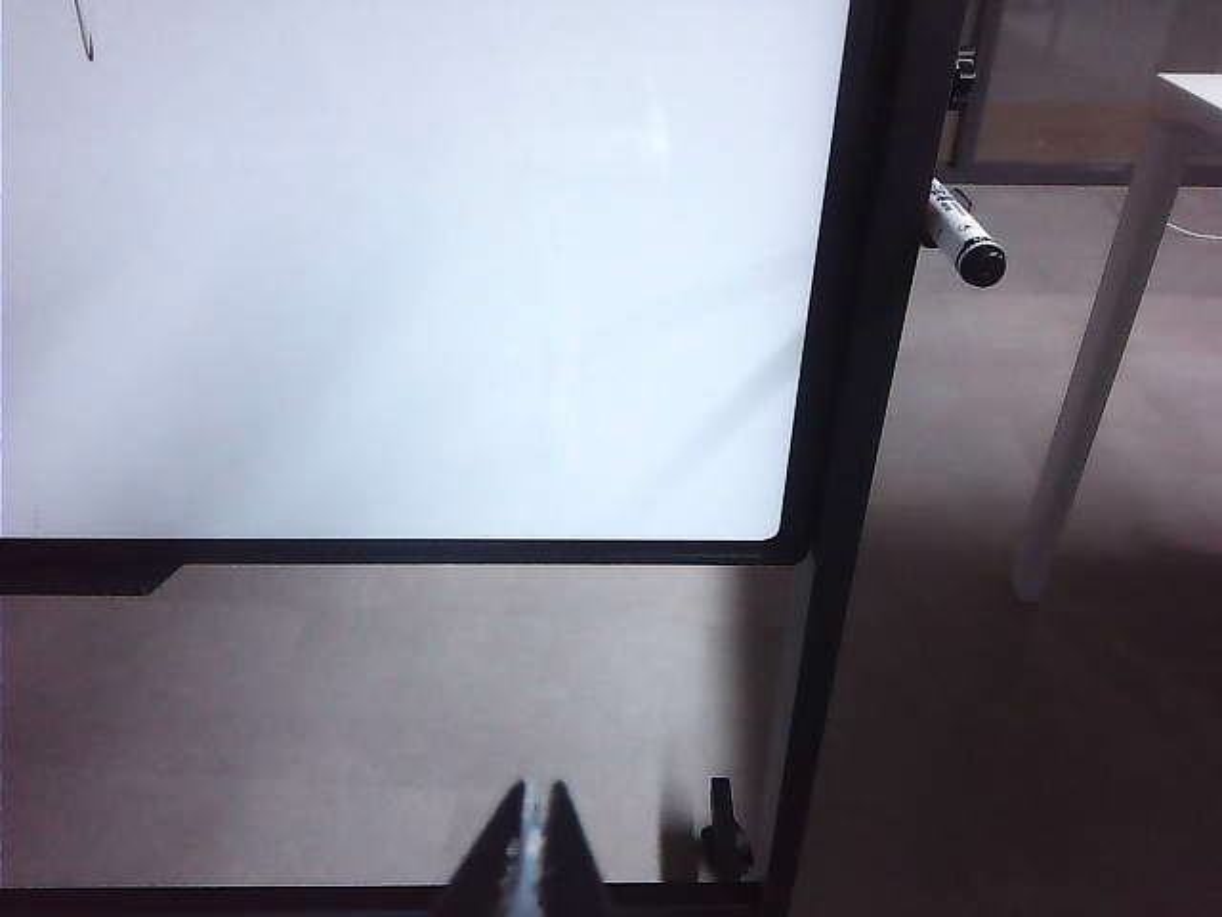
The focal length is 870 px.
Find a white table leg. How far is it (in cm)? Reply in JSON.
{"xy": [1159, 167], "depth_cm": 102.8}
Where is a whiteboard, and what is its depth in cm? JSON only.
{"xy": [367, 268], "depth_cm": 36.6}
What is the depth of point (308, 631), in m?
1.380
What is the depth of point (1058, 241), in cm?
269.3
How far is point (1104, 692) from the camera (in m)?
1.226
